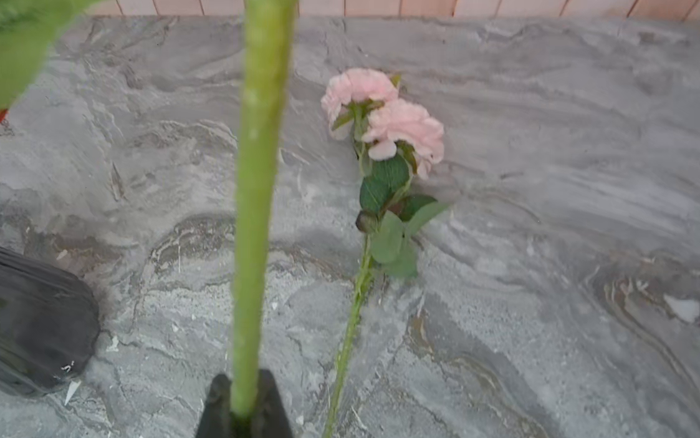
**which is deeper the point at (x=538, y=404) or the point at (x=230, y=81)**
the point at (x=230, y=81)

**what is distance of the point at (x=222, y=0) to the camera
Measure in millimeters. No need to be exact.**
560 mm

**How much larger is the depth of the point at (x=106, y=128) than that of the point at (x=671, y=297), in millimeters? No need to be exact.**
69 mm

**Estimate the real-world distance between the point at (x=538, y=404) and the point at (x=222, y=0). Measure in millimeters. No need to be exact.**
559 mm

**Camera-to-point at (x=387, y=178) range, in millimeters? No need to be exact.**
407 mm

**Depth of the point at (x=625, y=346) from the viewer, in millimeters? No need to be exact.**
395 mm

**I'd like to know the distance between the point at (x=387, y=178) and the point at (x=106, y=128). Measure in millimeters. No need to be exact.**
362 mm

